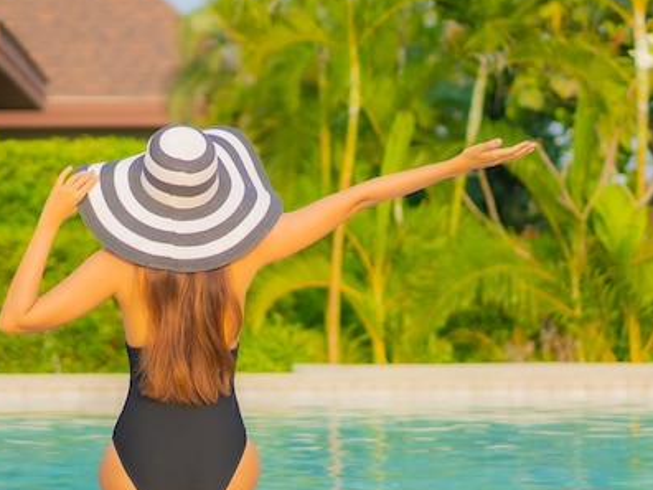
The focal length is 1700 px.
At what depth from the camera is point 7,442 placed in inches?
417

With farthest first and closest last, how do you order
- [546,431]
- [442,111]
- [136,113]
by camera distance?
[136,113]
[442,111]
[546,431]

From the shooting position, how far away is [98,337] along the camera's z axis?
575 inches

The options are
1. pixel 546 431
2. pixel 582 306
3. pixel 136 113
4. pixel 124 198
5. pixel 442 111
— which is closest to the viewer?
pixel 124 198

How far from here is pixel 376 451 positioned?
10175 millimetres

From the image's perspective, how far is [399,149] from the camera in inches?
563

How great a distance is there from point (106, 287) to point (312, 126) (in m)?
10.2

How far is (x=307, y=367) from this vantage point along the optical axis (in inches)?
531

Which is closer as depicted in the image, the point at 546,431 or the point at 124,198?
the point at 124,198

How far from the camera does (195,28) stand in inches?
712

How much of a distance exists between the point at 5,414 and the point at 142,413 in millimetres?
7109

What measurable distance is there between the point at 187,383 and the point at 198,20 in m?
13.5

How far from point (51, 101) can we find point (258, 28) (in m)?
11.8

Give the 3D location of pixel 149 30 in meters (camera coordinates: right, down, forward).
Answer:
(-2.86, -3.46, 27.38)

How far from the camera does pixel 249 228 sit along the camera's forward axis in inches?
199

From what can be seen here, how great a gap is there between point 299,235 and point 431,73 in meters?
9.99

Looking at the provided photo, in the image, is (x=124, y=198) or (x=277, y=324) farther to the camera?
(x=277, y=324)

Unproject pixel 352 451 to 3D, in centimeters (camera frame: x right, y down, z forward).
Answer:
(15, 123, 1018)

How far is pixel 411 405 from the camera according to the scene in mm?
12448

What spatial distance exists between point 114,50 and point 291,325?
12946mm

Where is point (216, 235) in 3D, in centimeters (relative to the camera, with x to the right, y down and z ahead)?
(-32, -3, 502)

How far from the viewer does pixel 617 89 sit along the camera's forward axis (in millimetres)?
14715

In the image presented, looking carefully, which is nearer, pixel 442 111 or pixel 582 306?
pixel 582 306
